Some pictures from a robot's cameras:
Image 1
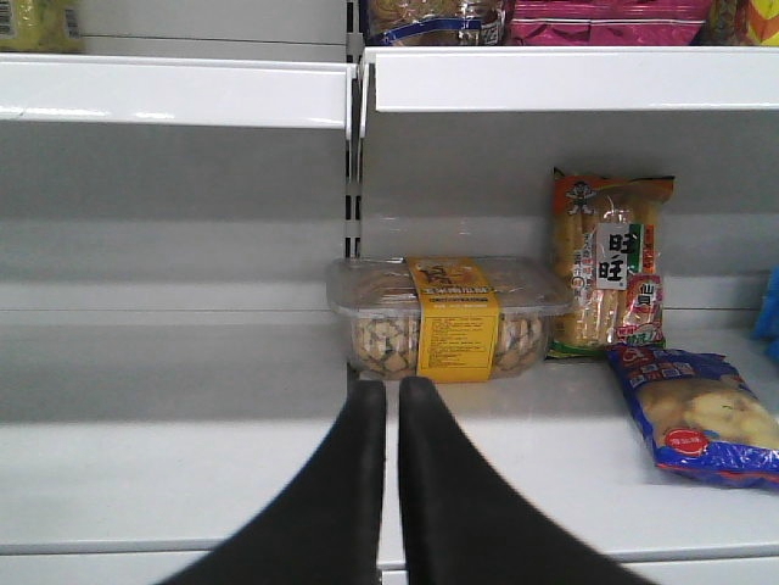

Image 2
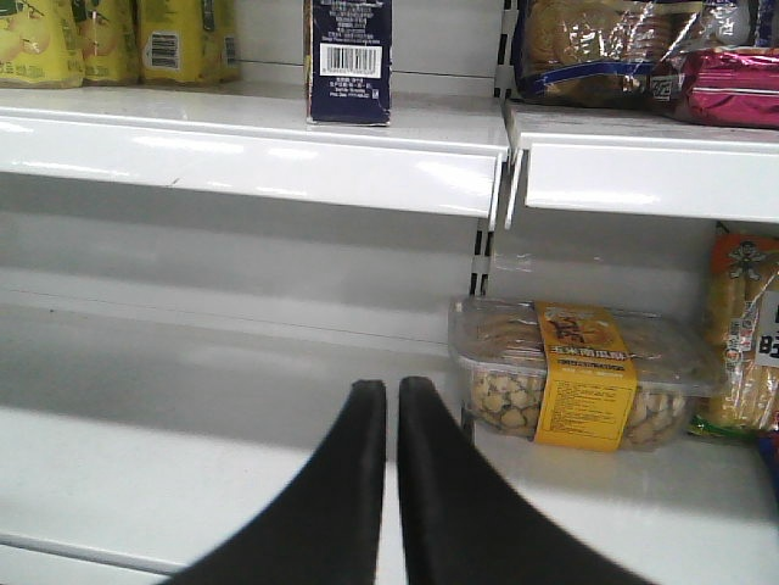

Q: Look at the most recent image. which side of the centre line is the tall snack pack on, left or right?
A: left
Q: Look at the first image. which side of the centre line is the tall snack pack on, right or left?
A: right
